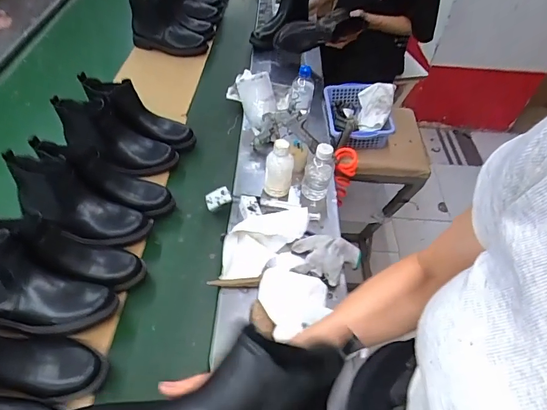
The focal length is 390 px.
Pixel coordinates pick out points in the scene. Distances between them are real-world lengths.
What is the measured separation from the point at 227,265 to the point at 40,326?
1.031ft

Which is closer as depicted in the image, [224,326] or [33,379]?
[33,379]

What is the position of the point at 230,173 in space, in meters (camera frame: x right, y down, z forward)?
(-0.109, -0.079, 0.981)

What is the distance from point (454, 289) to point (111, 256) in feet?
1.999

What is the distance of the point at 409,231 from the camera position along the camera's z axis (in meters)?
1.897

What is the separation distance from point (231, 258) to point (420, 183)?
0.641m

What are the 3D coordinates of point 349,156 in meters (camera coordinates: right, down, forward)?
(0.194, -0.123, 1.002)

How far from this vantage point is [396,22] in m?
1.323

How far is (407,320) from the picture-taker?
42.9cm

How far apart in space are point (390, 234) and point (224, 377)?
1.667 metres

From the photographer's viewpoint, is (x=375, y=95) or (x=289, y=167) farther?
(x=375, y=95)

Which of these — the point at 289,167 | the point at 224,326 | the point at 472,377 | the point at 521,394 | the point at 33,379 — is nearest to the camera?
the point at 521,394

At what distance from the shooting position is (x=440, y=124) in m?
2.521

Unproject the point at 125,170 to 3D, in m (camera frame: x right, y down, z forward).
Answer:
(-0.345, -0.080, 0.906)

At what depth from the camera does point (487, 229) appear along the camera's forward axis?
12.04 inches

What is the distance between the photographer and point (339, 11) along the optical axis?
1.272m

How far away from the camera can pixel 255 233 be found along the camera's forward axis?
75.1 cm

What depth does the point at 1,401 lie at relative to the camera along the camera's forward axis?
0.532 m

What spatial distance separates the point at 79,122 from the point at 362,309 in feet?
2.470

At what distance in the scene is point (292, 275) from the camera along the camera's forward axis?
700mm

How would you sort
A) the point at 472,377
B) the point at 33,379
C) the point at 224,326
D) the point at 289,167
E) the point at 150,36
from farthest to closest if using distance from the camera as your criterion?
the point at 150,36 → the point at 289,167 → the point at 224,326 → the point at 33,379 → the point at 472,377

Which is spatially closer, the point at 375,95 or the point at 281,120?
the point at 281,120

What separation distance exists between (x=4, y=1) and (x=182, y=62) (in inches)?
26.92
